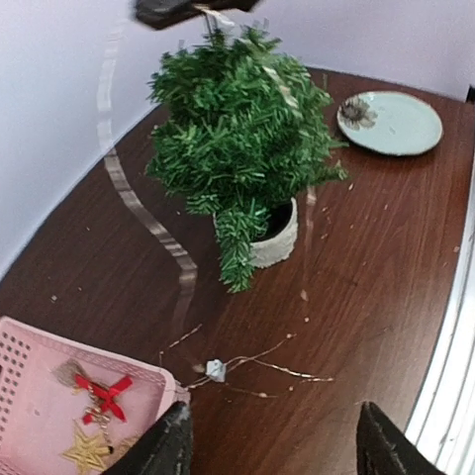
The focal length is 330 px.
| forward reach from the gripper tips to the gold star at (87, 454) | 0.115m. |
| TCP vertical move in camera frame for the gold star at (87, 454) | Down. |
| the red bow L-R distance from jaws | 0.209m to the left. |
| left/right shift for the gold star at (87, 454) | 0.229m to the left. |
